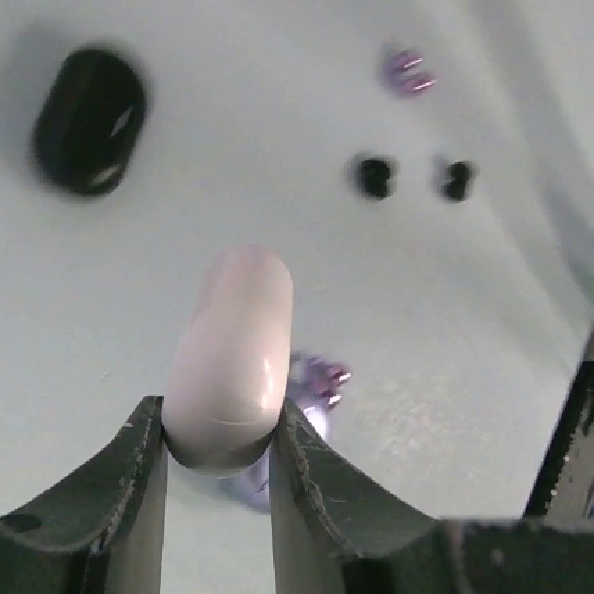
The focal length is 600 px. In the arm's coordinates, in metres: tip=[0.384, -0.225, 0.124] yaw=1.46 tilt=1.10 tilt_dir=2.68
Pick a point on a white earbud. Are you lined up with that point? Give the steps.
White earbud: pixel (228, 380)
Where the gripper would land, going straight down: (72, 408)
Offset right in the image ≈ -0.018 m, after correcting for the viewing angle (in raw pixels, the point is right of the landing spot)
Offset up in the image ≈ 0.006 m
Image right, in the arm's axes = (cos(yaw), sin(yaw)) = (cos(1.46), sin(1.46)) = (0.111, 0.994)
Image up, in the arm's axes = (-sin(yaw), cos(yaw)) = (-0.994, 0.111)
Move = offset right × image right + offset up × image up = -0.018 × (0.111, 0.994) + 0.006 × (-0.994, 0.111) = (-0.008, -0.017) m
Target = tip + move = (0.384, -0.225) + (-0.008, -0.017) = (0.376, -0.242) m
Distance to move = √((-0.008)² + (-0.017)²) = 0.019 m
Lined up (within 0.02 m)? 0.019 < 0.02, so yes
